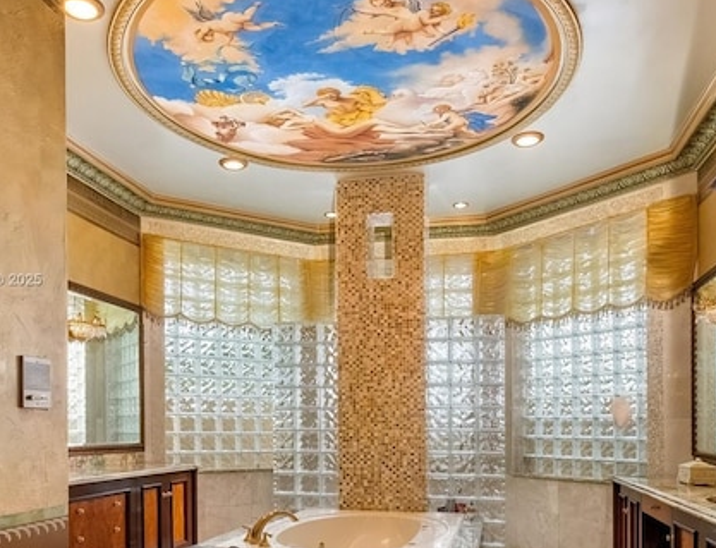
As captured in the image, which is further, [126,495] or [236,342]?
[236,342]

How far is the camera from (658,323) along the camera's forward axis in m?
5.07

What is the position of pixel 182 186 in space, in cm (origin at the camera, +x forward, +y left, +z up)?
(574, 138, 69)

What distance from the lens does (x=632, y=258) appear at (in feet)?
17.5

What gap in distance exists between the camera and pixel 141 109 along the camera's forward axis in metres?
4.19

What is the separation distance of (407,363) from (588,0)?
294 cm

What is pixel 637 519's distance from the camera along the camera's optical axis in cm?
438

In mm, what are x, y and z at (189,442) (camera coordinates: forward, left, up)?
(6112, 1416, -1418)

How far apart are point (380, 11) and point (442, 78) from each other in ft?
2.43

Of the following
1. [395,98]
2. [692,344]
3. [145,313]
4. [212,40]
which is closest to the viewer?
[212,40]

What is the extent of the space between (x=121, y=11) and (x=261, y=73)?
0.84m

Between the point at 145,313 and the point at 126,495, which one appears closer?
the point at 126,495

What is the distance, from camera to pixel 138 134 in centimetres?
463

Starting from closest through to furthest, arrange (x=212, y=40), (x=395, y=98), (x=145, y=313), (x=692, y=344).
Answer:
(x=212, y=40)
(x=395, y=98)
(x=692, y=344)
(x=145, y=313)

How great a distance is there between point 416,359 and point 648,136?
7.12ft

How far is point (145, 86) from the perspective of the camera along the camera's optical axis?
387 cm

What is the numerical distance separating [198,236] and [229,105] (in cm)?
230

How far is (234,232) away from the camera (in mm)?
6496

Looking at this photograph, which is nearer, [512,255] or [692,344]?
[692,344]

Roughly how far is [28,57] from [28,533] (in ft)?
5.13

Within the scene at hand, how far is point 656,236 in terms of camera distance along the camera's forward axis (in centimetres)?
507

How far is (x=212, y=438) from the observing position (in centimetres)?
622

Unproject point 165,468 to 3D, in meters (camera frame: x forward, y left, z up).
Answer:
(5.51, 1.46, -1.47)
